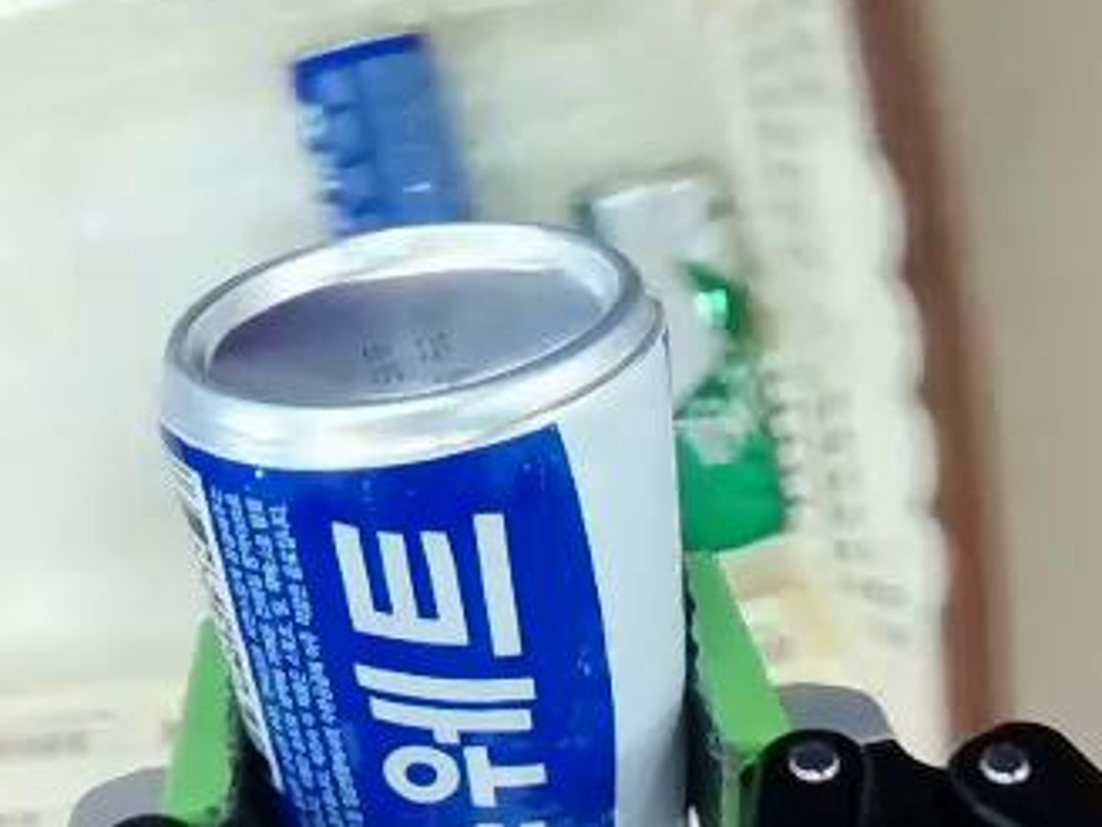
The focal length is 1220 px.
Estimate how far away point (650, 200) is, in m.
0.391
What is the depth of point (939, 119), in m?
0.232
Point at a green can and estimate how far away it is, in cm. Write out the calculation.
Location: (666, 216)
Edges: (645, 177), (761, 539)
Size in the image = sqrt((761 - 645)^2 + (539 - 177)^2) = 380 px
True size ≈ 12.7 cm
Depth = focal length * true size / size in the image = 1220 * 12.7 / 380 = 40.8 cm
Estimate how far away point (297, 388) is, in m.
0.104
